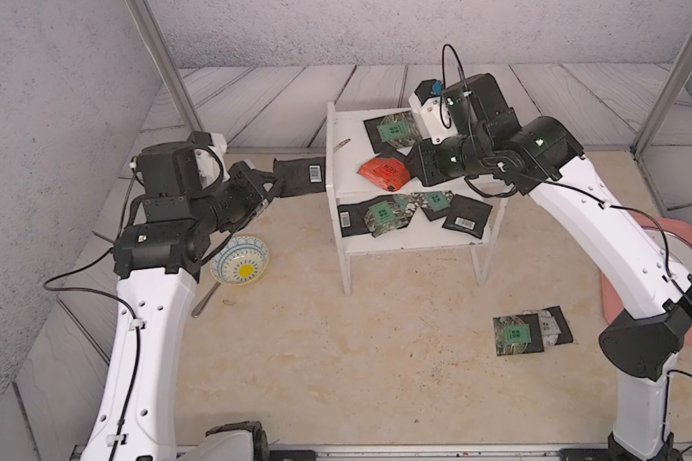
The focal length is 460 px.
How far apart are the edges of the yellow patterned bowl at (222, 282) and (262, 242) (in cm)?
11.6
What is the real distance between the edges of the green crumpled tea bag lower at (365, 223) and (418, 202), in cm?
11.4
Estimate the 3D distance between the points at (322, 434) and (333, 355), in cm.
13.6
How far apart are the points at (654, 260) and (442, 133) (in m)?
0.407
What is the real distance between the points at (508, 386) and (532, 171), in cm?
52.2
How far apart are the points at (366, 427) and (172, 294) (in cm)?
50.0
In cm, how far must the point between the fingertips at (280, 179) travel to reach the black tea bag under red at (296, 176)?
2.5
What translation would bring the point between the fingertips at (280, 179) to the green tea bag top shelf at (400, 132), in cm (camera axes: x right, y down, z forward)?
19.0, -8.3, 6.9
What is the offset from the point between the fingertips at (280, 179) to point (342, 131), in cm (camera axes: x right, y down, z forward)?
8.7, -8.7, 9.0
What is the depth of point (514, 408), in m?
0.821
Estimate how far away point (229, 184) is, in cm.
62.8
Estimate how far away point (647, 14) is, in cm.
98.9
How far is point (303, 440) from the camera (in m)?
0.793
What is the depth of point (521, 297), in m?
0.963
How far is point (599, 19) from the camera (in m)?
0.996
